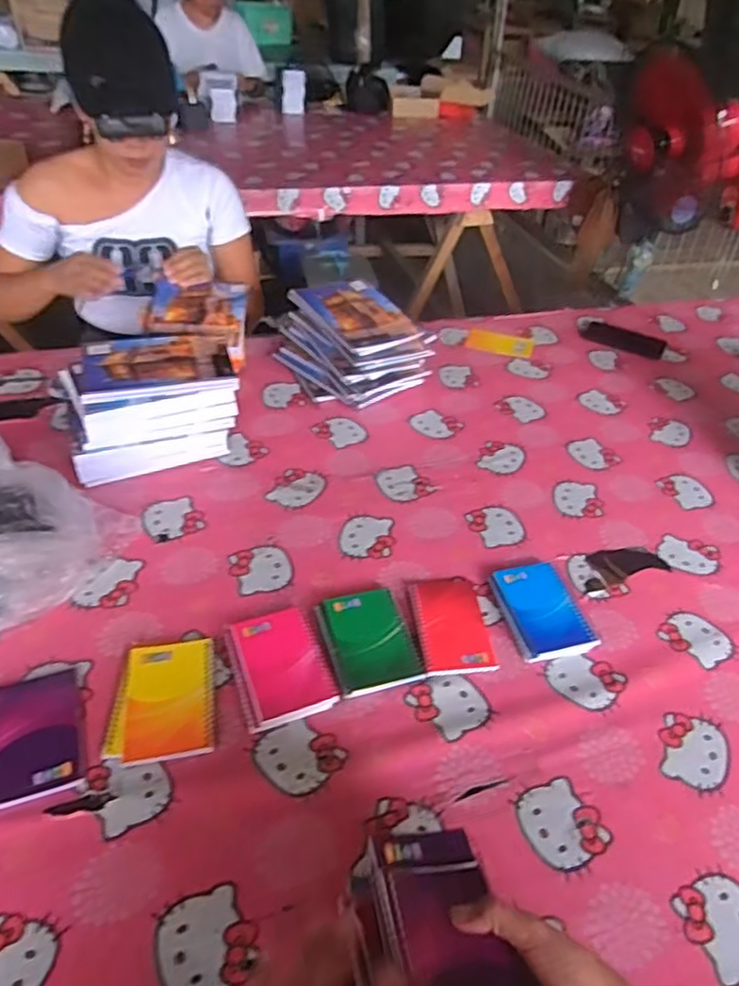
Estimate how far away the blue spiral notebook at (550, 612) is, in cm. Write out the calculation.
Edge pixels: (521, 564), (565, 656)
Physical size ≈ 12.3 cm
Apparent size = √((565 - 521)² + (656 - 564)²) = 102 px
Focal length ≈ 680 px
Depth = focal length × physical size / apparent size = 680 × 12.3 / 102 = 82.0 cm
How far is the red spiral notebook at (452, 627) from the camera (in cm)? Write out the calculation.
Edge pixels: (441, 579), (462, 675)
Physical size ≈ 11.3 cm
Apparent size = √((462 - 441)² + (675 - 579)²) = 98 px
Depth = focal length × physical size / apparent size = 680 × 11.3 / 98 = 78.4 cm
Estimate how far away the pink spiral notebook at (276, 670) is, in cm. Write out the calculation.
Edge pixels: (263, 615), (297, 720)
Physical size ≈ 11.7 cm
Apparent size = √((297 - 263)² + (720 - 615)²) = 110 px
Depth = focal length × physical size / apparent size = 680 × 11.7 / 110 = 72.3 cm
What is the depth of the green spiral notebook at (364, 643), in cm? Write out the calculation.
Edge pixels: (355, 593), (383, 690)
Physical size ≈ 11.3 cm
Apparent size = √((383 - 355)² + (690 - 593)²) = 101 px
Depth = focal length × physical size / apparent size = 680 × 11.3 / 101 = 76.1 cm
